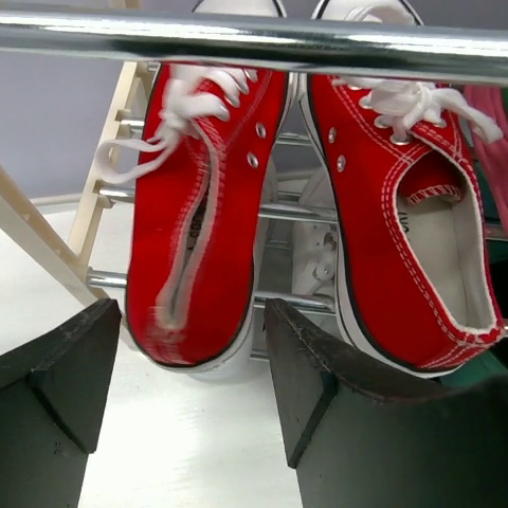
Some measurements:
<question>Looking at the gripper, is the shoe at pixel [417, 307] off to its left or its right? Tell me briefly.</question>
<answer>To reach the shoe at pixel [417, 307], the hand has to go right.</answer>
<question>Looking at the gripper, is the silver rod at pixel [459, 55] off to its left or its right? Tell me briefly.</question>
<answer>To reach the silver rod at pixel [459, 55], the hand has to go right.</answer>
